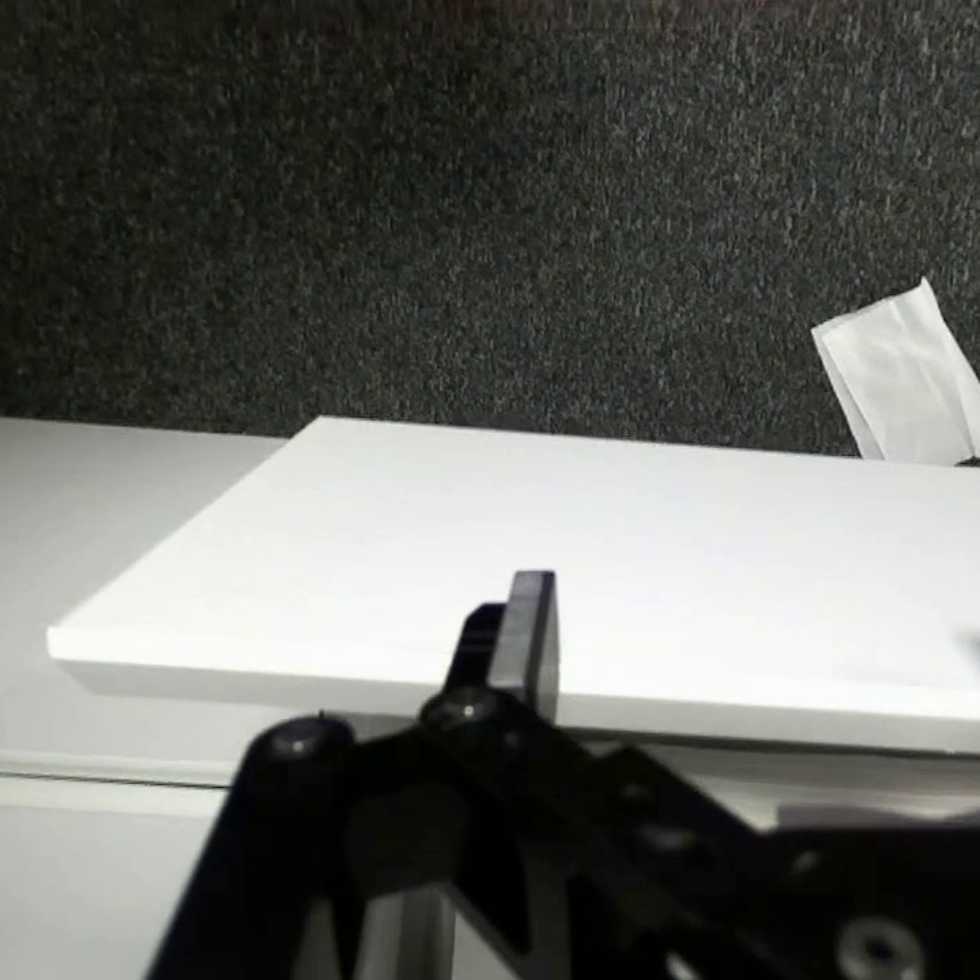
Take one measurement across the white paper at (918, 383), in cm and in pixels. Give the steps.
Real span: about 13.8 cm
Endpoints: (845, 414), (968, 362)
Apparent span = sqrt((968 - 845)^2 + (414 - 362)^2) = 134 px
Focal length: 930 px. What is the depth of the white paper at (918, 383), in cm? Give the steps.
Depth = focal length * real span / apparent span = 930 * 13.8 / 134 = 95.8 cm
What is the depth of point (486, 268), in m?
0.968
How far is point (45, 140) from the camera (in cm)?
92.5
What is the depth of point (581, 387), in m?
1.007
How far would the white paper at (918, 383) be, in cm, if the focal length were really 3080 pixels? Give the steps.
Depth = focal length * real span / apparent span = 3080 * 13.8 / 134 = 317.2 cm
